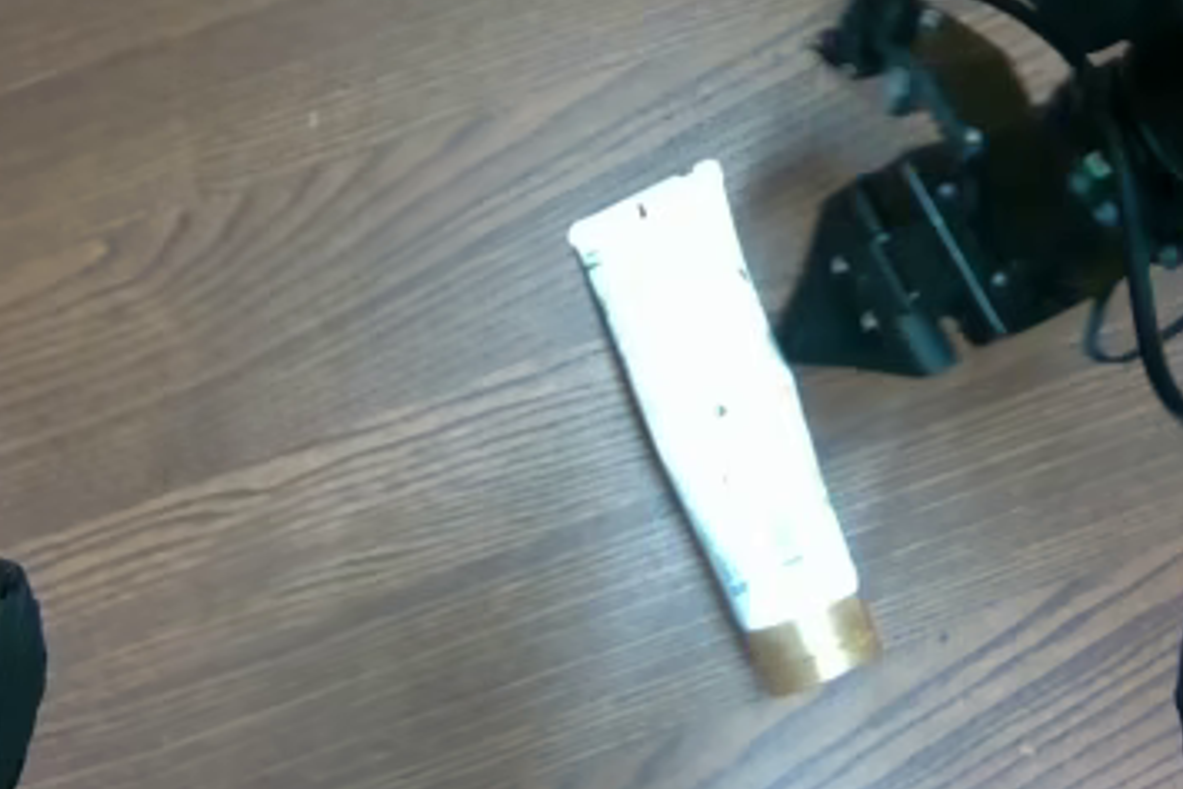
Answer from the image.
How wide is the white tube, so I know how far to open the claw? Use a full sentence. -> The span of the white tube from edge to edge is 63 mm.
Say the depth of the white tube. Use a full sentence. -> Along the camera's viewing axis, the white tube is 481 mm out.
